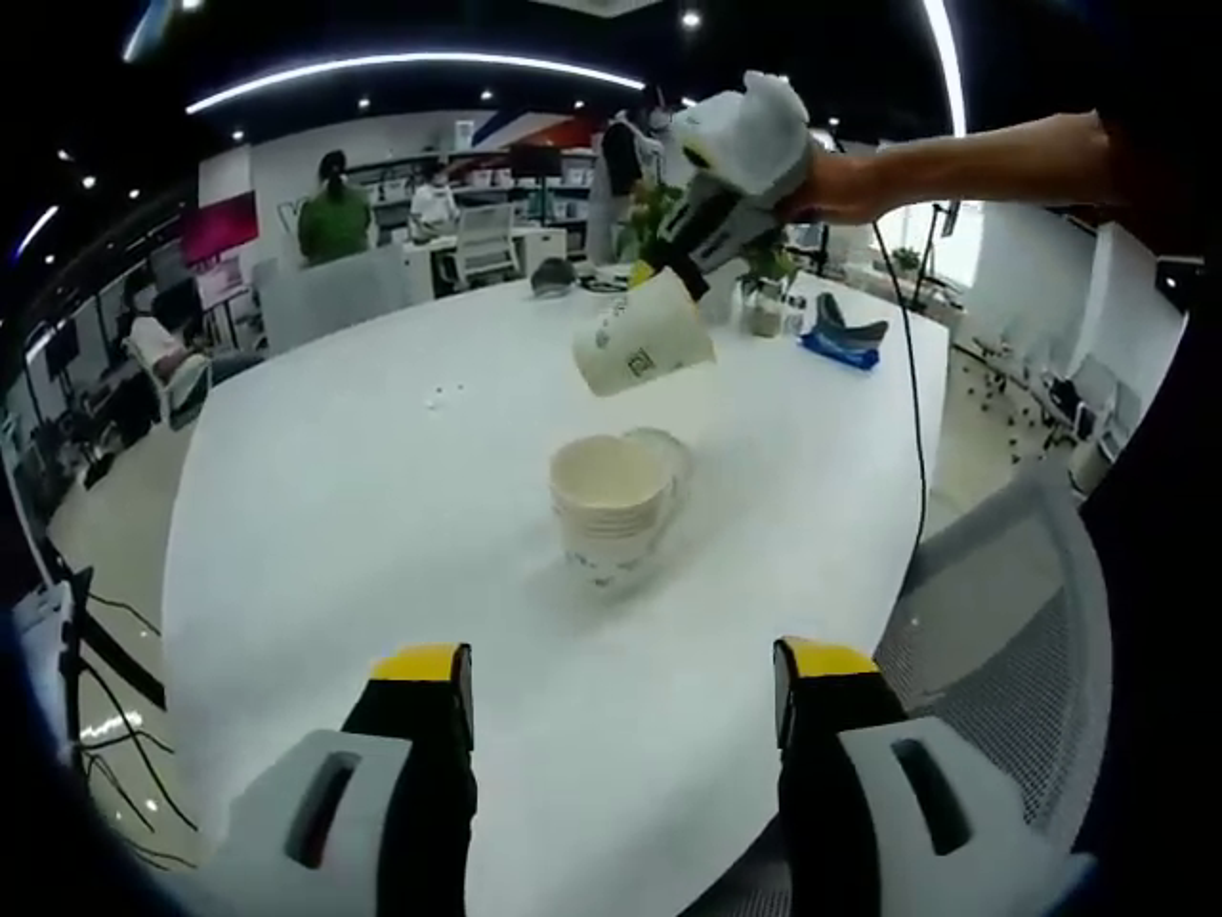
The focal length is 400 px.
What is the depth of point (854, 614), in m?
0.28
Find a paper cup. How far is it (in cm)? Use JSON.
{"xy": [652, 335], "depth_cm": 25.9}
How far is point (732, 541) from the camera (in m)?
0.35
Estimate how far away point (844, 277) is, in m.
3.03
